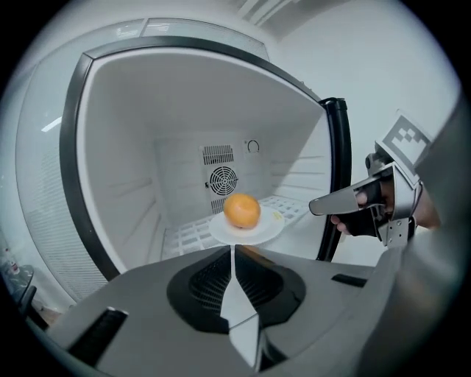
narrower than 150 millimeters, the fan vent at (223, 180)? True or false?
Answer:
true
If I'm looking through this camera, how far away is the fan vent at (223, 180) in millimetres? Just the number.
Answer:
300
